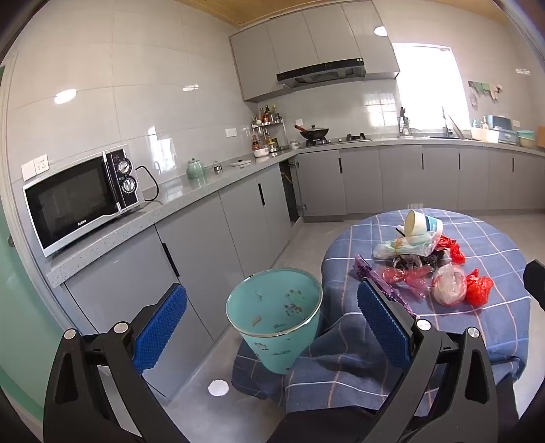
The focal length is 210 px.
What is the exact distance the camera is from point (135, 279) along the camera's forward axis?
580 millimetres

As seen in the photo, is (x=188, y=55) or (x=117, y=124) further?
(x=188, y=55)

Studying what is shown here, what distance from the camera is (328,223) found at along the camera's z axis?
2098 mm

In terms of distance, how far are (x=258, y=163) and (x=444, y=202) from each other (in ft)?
5.84

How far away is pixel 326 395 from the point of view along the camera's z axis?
9.51 inches

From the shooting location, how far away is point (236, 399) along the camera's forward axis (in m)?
0.64

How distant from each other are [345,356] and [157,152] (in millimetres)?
1484

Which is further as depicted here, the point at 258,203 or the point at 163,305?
the point at 258,203

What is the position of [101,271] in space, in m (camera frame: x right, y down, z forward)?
(-0.501, 0.140, 0.467)

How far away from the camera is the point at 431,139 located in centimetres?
134.8

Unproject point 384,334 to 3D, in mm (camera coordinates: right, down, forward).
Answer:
(51, 49, 75)

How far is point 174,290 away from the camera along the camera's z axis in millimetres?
100

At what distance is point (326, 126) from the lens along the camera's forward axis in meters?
2.20

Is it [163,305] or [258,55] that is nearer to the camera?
[163,305]

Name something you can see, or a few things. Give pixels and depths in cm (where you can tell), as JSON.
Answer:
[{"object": "teal bin", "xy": [276, 320], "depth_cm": 57.0}, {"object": "microwave", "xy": [81, 201]}]

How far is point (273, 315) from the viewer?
56.5cm

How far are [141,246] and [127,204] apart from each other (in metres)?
0.19

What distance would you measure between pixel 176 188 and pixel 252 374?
92.4 cm
